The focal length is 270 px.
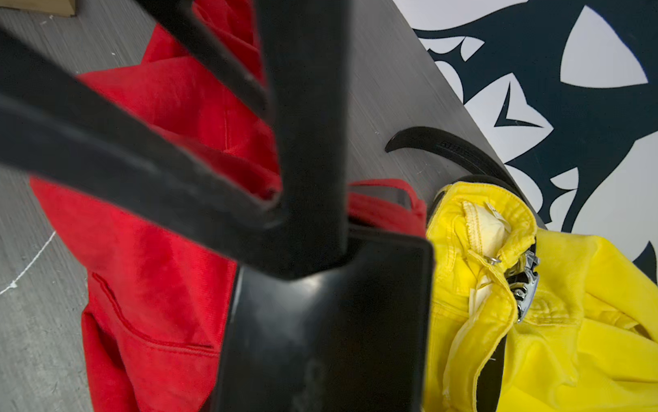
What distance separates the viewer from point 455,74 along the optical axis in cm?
53.4

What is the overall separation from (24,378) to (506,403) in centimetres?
43.6

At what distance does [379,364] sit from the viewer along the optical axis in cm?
6.1

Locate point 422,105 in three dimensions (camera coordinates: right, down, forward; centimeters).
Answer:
(14.5, -14.9, 46.2)

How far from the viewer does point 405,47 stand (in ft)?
1.638

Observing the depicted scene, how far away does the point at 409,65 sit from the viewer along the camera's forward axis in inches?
19.15

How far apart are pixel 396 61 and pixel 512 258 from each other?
329 mm

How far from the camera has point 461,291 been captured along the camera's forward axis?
0.319 m

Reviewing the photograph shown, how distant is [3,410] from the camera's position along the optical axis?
0.528 feet

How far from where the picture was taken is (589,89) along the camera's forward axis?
1.387ft

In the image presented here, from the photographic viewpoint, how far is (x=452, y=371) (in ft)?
0.895

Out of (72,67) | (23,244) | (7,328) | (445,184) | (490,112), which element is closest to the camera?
(7,328)

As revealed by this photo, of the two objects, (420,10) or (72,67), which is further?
(420,10)

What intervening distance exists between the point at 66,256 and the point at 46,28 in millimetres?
232

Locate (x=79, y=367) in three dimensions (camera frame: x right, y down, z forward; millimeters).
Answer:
(-193, 117, 185)

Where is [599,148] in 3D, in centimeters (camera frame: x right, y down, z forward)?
(38.2, -7.4, 43.6)

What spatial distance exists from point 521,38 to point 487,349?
0.430 m

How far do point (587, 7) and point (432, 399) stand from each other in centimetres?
48.7

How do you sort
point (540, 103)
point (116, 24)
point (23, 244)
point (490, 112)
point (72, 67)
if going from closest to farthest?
point (23, 244)
point (72, 67)
point (116, 24)
point (540, 103)
point (490, 112)

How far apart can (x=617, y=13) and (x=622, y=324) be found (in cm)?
34.4

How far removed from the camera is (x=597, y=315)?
0.329 meters

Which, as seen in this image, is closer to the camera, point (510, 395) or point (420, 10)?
point (510, 395)
